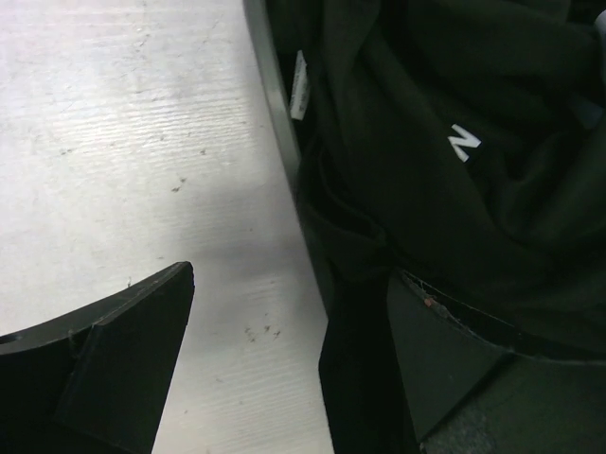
(1) What is the depth value of point (41, 360)? Roughly is fine. Answer in a sentence.
Solution: From where the picture was taken, point (41, 360) is about 64 millimeters away.
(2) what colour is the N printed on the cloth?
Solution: White
(3) Quick one: depth of the white printed letter near (464, 142)? Roughly is fine. Answer in a sentence.
Solution: By my estimate, the white printed letter near (464, 142) is 131 millimeters from the camera.
(4) Note to self: check how much farther point (310, 401) is from the camera than point (64, 404). Roughly is fine. Answer in a sentence.
Solution: Relative to point (64, 404), point (310, 401) is further back by 179 millimeters.
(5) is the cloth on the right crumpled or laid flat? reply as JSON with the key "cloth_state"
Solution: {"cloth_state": "crumpled"}
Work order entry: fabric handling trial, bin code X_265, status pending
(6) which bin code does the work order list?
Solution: The work order lists bin code X_265.
(7) ok so point (201, 318) and point (508, 67), which one is further away from the camera in this shot
Answer in a sentence.
Solution: Measured from the camera, the farther of point (201, 318) and point (508, 67) is point (201, 318).
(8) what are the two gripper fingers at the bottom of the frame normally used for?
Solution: Grasping and holding objects
